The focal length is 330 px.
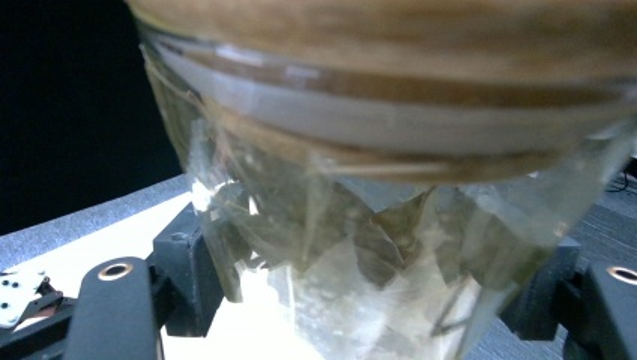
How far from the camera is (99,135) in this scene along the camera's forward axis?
111.4cm

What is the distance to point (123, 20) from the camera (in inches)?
39.69

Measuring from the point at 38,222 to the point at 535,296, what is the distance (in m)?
1.482

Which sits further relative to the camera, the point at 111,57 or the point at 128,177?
the point at 128,177

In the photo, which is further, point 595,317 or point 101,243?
point 101,243

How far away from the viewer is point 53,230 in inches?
47.13

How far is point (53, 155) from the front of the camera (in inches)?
41.41

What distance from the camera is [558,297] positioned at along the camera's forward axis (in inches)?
2.87

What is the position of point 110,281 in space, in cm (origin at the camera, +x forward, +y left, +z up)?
(6.5, 4.2, -2.1)

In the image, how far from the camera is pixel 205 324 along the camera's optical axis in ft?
0.261

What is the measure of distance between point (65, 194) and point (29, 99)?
0.353m

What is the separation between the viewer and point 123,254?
0.472 meters

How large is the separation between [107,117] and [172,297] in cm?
125.4

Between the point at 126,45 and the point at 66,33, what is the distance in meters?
0.155

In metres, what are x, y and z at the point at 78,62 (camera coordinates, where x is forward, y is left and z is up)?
(0.981, 0.724, 0.357)

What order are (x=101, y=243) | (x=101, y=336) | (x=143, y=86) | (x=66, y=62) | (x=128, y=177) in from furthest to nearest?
(x=128, y=177) > (x=143, y=86) > (x=66, y=62) > (x=101, y=243) > (x=101, y=336)

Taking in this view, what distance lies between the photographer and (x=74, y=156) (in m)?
1.097
